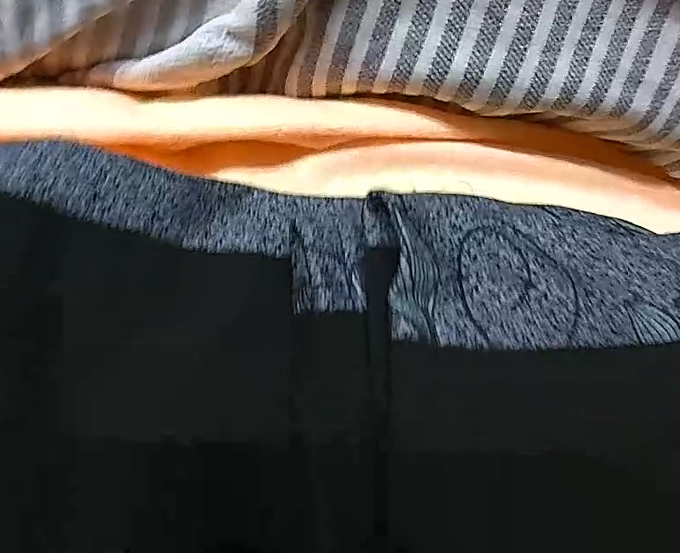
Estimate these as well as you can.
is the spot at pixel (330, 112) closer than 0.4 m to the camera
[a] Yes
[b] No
a
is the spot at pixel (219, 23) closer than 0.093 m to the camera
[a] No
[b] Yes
a
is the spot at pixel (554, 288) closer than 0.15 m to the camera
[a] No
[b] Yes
a
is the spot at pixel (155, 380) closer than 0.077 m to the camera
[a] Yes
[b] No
b
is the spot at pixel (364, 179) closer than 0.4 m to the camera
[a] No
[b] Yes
b
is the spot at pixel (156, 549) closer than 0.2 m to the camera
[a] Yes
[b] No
a
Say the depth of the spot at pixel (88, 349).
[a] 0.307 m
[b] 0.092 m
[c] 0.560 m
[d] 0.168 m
d
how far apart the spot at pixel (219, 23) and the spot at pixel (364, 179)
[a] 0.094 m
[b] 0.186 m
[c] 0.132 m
a
